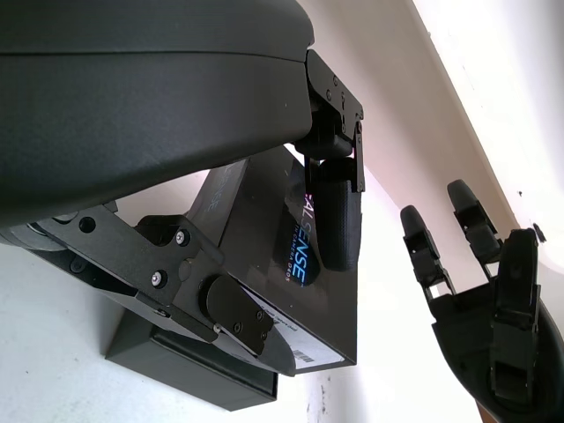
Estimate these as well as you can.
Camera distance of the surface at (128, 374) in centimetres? approximately 14 cm
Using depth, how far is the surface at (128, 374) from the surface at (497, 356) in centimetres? approximately 20 cm
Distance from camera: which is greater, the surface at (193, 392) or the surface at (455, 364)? the surface at (455, 364)
